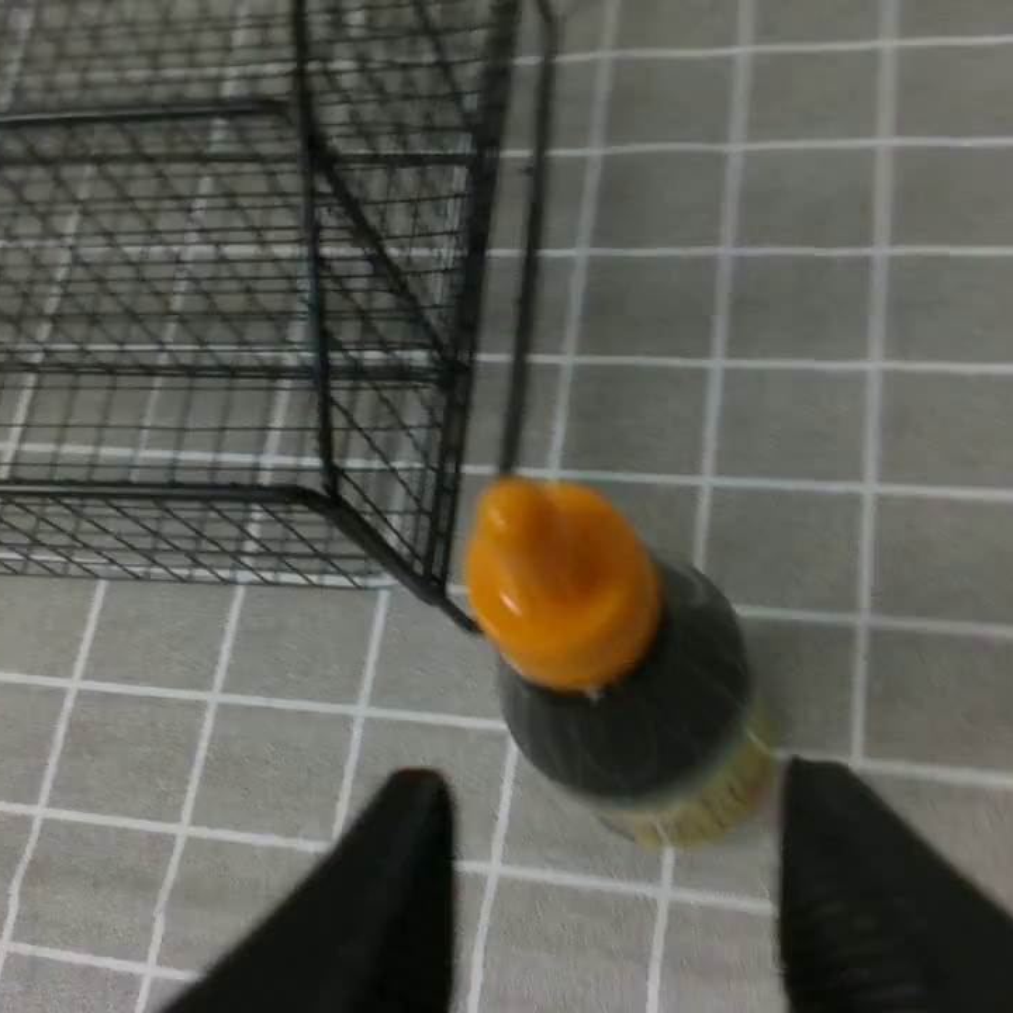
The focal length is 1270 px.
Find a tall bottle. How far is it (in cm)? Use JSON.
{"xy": [609, 623], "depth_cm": 21.6}
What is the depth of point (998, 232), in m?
0.41
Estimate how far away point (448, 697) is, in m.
0.39
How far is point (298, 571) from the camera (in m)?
0.41
